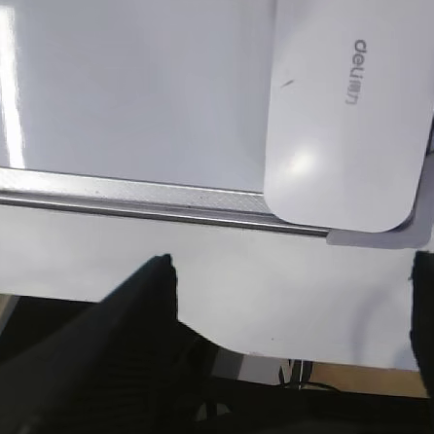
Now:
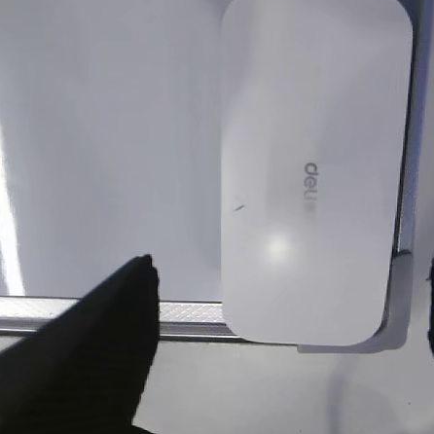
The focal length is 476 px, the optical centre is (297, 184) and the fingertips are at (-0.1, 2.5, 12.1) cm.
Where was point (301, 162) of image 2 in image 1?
[352, 39]
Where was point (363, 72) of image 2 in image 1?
out of view
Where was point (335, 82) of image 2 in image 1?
out of view
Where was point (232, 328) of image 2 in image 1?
[271, 205]
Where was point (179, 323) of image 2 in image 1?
[216, 209]
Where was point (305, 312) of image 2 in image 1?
[340, 195]
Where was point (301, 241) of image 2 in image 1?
[342, 124]
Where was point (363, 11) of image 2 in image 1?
out of view
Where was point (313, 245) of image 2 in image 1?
[355, 127]
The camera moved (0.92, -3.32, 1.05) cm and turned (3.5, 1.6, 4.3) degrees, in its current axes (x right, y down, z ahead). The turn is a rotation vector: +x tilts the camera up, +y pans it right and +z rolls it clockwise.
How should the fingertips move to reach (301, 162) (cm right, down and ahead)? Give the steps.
Same point in image 1: (352, 39)
Lens distortion: small
Without the rotation = (352, 39) rotated by (-3.5, -1.6, -4.3) degrees = (328, 67)
Disparity in y = 67 - 162 = -95 px
Pixels from centre = 67 - 184 = -117 px
Depth = (focal length · move down - pixels from centre · move ahead) / disparity = (476 · (-3.32) - (-117) · 1.05) / (-95) = (-1580.32 - (-122.85)) / (-95) = -1457.47 / (-95) = 15.3 cm
Right of the camera = (x - centre x) · depth / focal length = (301 - 297) · 15.3 / 476 = 0.1 cm
Down from the camera = (y - centre y) · depth / focal length = (162 - 184) · 15.3 / 476 = -0.7 cm
Offset = (right, down, depth) - fingertips = (0.1, -0.7, 15.3) - (-0.1, 2.5, 12.1) = (0.2, -3.2, 3.2) cm
Is that point where the fingertips would close? no
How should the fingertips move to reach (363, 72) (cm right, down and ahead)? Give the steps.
Same point in image 1: out of view, so can't triangulate
Estimated depth ≈ 15.3 cm
Right of the camera = (x - centre x) · depth / focal length = (363 - 297) · 15.3 / 476 = 2.1 cm
Down from the camera = (y - centre y) · depth / focal length = (72 - 184) · 15.3 / 476 = -3.6 cm
Offset = (right, down, depth) - fingertips = (2.1, -3.6, 15.3) - (-0.1, 2.5, 12.1) = (2.2, -6.1, 3.2) cm
Is that point where the fingertips would close? no
